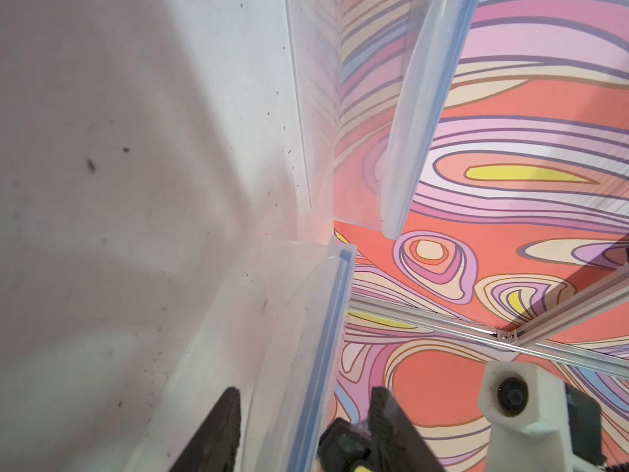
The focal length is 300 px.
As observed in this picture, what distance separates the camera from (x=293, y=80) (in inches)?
7.11

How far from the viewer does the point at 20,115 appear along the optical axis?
0.161 ft

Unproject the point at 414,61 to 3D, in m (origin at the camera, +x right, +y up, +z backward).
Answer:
(0.047, 0.077, -0.142)

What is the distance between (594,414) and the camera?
0.543 ft

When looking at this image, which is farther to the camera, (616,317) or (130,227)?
(616,317)

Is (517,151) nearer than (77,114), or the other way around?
(77,114)

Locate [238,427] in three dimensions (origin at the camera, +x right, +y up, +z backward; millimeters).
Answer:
(-23, -55, -89)

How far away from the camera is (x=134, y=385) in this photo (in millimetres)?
88

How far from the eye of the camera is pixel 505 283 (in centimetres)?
58.5

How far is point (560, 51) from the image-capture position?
0.896 ft

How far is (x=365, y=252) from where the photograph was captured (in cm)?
61.7

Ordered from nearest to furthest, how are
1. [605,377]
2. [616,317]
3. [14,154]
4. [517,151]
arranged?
[14,154], [517,151], [616,317], [605,377]

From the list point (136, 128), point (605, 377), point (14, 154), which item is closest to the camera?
point (14, 154)

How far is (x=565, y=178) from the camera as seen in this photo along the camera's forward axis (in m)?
0.376

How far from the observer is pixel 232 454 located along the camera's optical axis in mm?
82

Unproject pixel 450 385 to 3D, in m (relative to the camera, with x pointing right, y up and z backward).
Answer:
(0.312, -0.323, -0.690)

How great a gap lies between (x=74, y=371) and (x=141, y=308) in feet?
0.070

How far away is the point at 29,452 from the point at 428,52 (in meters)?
0.182

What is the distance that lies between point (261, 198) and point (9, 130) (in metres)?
0.117

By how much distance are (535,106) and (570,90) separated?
0.092ft

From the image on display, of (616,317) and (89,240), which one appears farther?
(616,317)

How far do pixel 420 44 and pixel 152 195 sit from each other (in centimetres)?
12.8

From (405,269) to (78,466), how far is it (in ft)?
2.009
